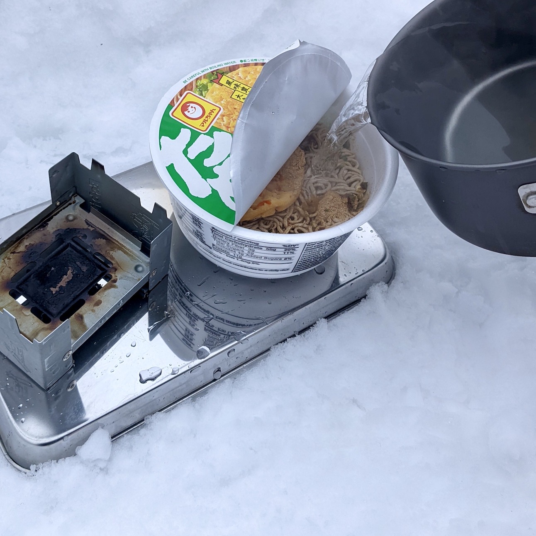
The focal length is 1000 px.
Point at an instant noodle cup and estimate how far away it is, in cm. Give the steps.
Position in the image: (248, 153)
Edge pixels: (232, 271), (297, 41)
Span in pixels = sqrt((297 - 232)^2 + (271 - 41)^2) = 239 px
True span ≈ 13.3 cm
Depth = focal length * true span / span in pixels = 1000 * 13.3 / 239 = 55.6 cm
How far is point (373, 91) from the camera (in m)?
0.539
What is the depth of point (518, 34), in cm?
59.3
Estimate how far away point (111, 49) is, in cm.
75.4
